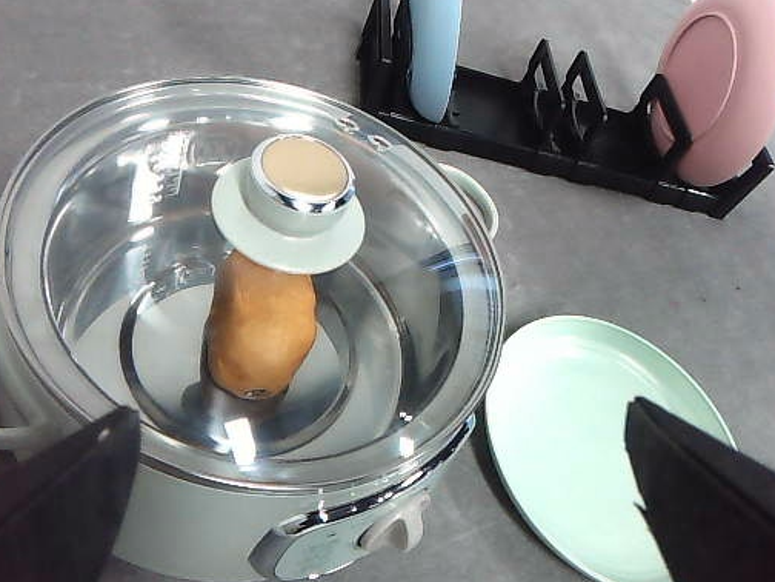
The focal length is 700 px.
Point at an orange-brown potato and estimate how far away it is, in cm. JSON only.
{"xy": [262, 313], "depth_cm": 35.6}
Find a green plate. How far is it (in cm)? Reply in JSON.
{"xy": [569, 374], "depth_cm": 53.8}
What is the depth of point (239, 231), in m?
0.299
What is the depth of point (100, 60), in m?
0.589
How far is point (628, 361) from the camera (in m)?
0.559
